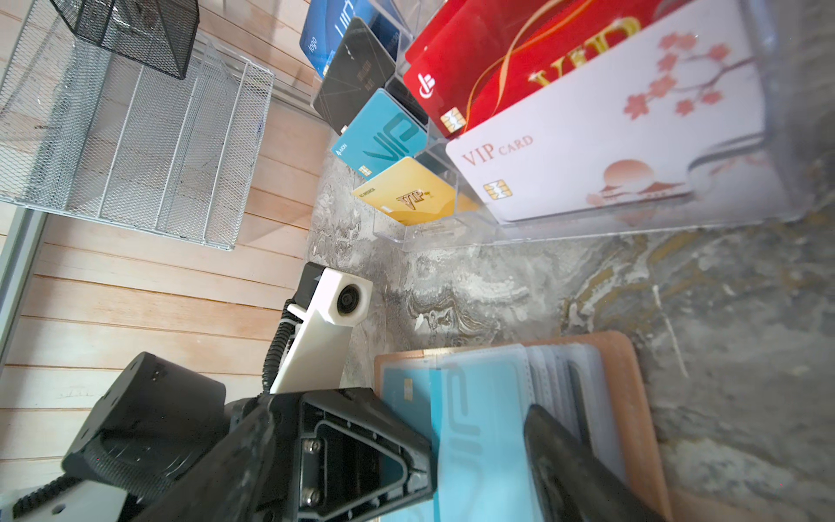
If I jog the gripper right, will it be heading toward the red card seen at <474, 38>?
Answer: Yes
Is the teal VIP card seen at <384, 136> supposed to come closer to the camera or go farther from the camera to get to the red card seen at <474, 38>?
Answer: Closer
